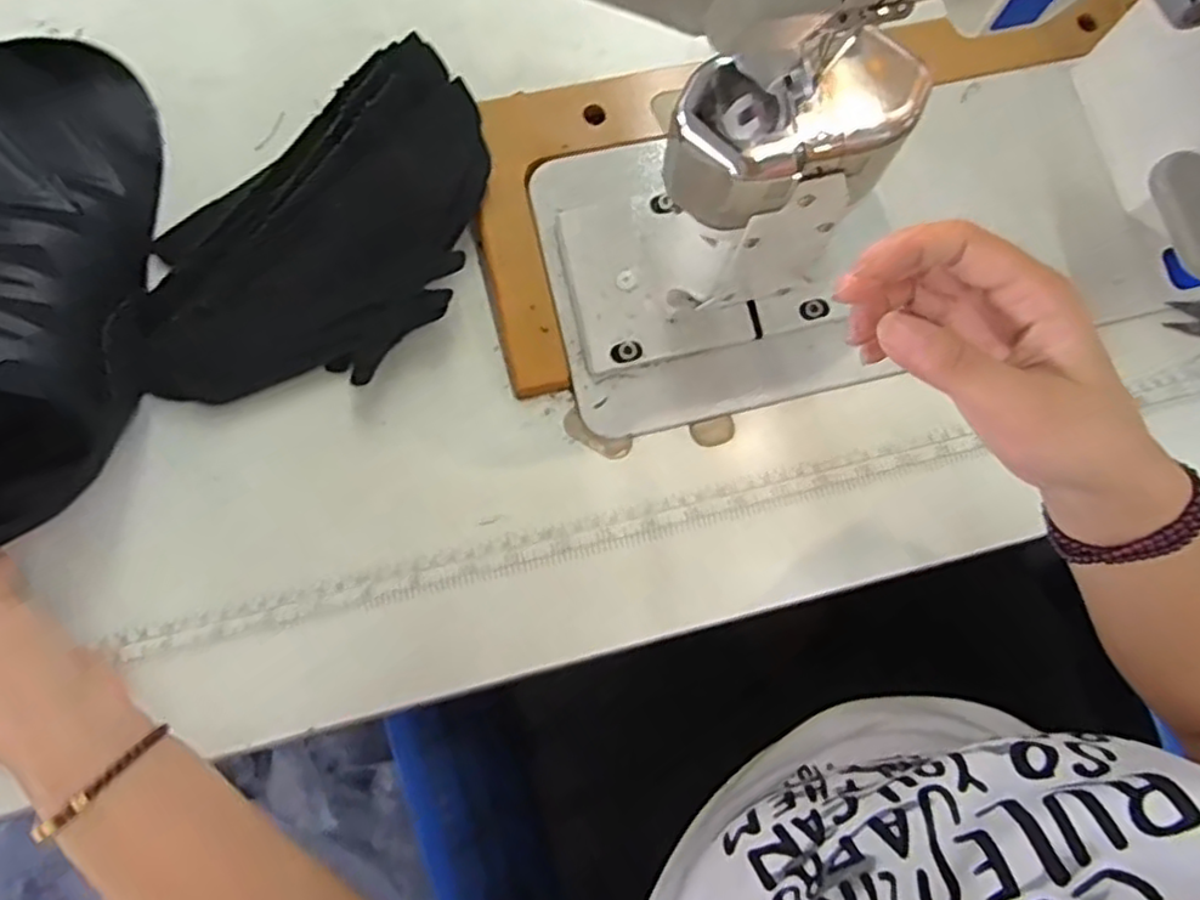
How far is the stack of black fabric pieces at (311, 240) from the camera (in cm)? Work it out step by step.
Endpoints: (143, 389), (477, 103)
Actual size ≈ 24.7 cm
Size in the image = √((477 − 143)² + (389 − 103)²) = 440 px
Focal length ≈ 770 px
Depth = focal length × actual size / size in the image = 770 × 24.7 / 440 = 43.2 cm
